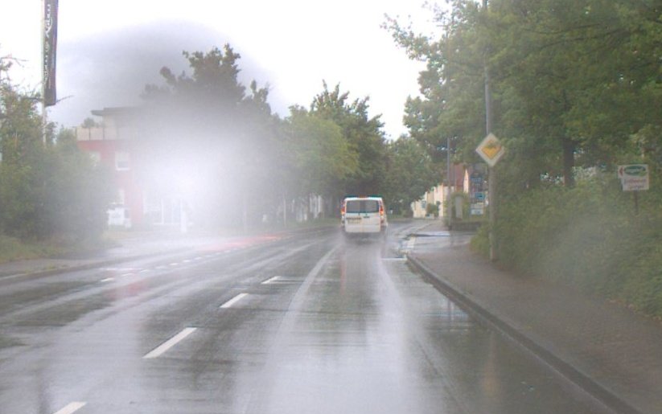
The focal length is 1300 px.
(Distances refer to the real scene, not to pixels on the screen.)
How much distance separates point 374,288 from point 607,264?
3426cm

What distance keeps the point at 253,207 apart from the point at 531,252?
46.6m

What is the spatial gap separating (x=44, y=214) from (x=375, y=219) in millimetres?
18785

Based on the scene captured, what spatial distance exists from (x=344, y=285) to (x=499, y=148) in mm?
23171

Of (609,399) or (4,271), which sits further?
(4,271)

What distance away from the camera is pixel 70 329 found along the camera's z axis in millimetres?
37679

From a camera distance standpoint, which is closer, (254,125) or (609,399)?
(609,399)

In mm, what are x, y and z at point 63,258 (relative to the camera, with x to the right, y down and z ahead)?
(-6905, 1266, 33629)

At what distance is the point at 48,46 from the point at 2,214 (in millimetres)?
7342

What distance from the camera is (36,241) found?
37.1m

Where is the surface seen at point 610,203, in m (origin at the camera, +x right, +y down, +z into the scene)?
(5.42, -0.06, 25.17)

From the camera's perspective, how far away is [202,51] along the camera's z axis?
6925 cm

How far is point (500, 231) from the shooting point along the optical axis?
1171 inches

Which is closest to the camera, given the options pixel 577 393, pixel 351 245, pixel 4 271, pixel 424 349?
pixel 577 393

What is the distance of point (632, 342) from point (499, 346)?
18162 millimetres

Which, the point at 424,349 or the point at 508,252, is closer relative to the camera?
the point at 508,252

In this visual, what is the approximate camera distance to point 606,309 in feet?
56.2

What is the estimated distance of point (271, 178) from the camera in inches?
2951

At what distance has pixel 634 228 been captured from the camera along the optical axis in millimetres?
19290

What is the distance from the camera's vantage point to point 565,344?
12.8 meters

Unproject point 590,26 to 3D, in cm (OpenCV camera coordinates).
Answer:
(386, -255, 1926)

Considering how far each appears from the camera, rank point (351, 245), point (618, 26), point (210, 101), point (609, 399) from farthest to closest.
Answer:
1. point (210, 101)
2. point (351, 245)
3. point (618, 26)
4. point (609, 399)

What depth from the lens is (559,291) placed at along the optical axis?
2052cm
